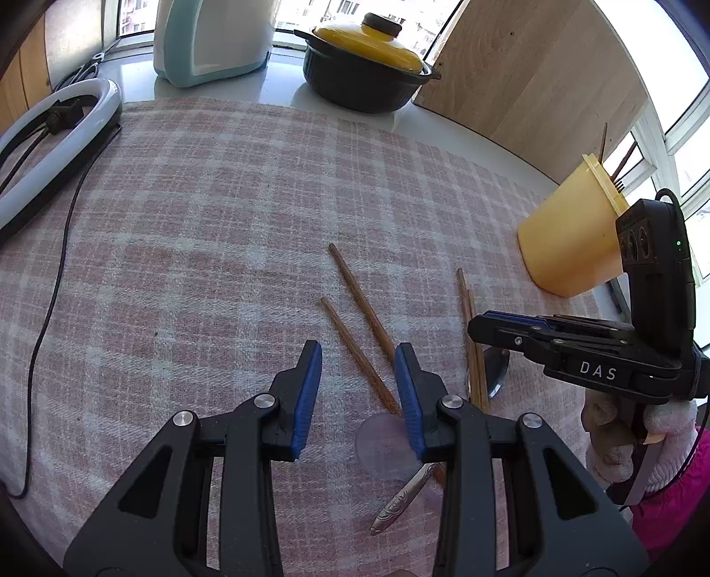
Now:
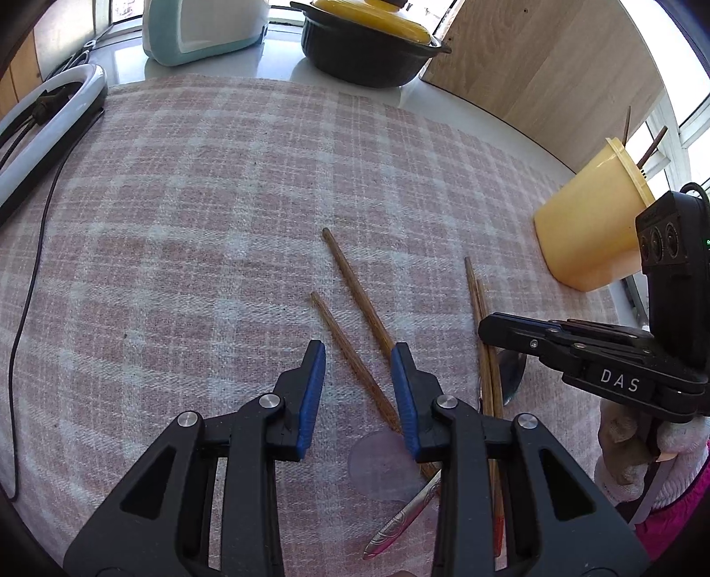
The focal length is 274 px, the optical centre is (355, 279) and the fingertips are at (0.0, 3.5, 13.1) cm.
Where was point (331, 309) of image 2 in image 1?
[337, 312]
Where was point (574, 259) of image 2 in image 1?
[555, 267]
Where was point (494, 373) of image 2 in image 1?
[480, 367]
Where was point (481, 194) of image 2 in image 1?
[467, 212]
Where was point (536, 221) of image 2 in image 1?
[519, 234]
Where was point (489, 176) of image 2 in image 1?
[475, 194]
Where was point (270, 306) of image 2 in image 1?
[286, 308]
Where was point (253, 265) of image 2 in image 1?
[271, 274]
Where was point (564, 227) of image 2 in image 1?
[545, 238]
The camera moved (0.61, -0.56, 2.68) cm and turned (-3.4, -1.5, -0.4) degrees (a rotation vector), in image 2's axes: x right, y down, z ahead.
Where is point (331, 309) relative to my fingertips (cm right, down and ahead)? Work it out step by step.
Match in image 1: (337, 312)
Lens distortion: small
Without the rotation = (337, 312) rotated by (3.4, 1.5, 0.4) degrees = (344, 295)
Parallax in y = 295 - 309 = -14 px
Pixels from centre = 295 - 279 = 16 px
Depth = (focal length × move down - pixels from centre × move ahead) / parallax = (274 × (-0.56) - 16 × 2.68) / (-14) = (-153.44 - 42.88) / (-14) = -196.32 / (-14) = 14.0 cm
Right of the camera = (x - centre x) × depth / focal length = (331 - 355) × 14.0 / 274 = -1.2 cm
Down from the camera = (y - centre y) × depth / focal length = (309 - 279) × 14.0 / 274 = 1.5 cm
From the fingertips = (right, down, depth) - fingertips = (-1.2, 1.5, 14.0) - (0.0, 3.5, 13.1) = (-1.2, -2.0, 0.9) cm
Between the fingers? maybe
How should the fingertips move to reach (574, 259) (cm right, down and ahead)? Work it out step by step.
Match in image 1: (555, 267)
Lens distortion: too large to triangulate
Depth by eye ≈ 20.2 cm
Right of the camera ≈ 21.2 cm
Down from the camera ≈ -1.9 cm
From the fingertips = (right, down, depth) - fingertips = (21.2, -1.9, 20.2) - (0.0, 3.5, 13.1) = (21.2, -5.4, 7.1) cm
Between the fingers? no
